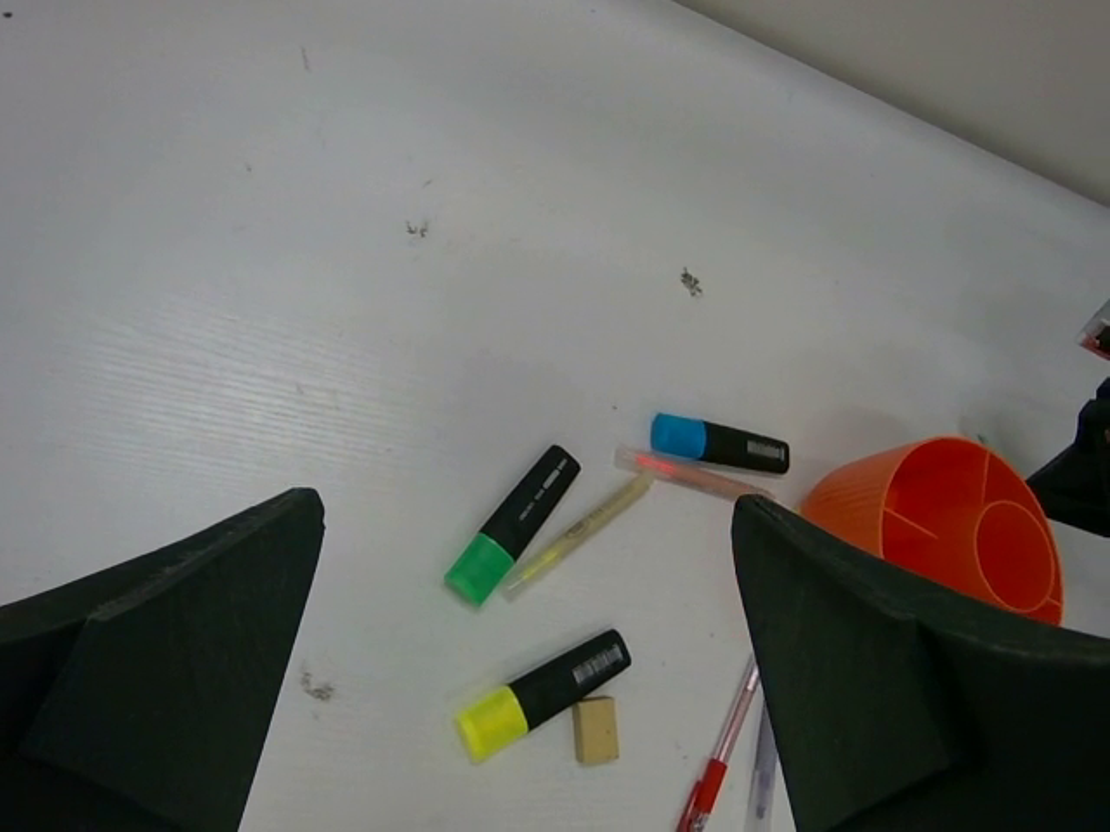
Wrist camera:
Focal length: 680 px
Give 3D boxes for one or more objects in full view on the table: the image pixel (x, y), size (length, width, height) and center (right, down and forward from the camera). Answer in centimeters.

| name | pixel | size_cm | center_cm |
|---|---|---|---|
| blue highlighter | [689, 439] | [10.4, 2.5, 1.7] | [11.0, 2.1, 45.4] |

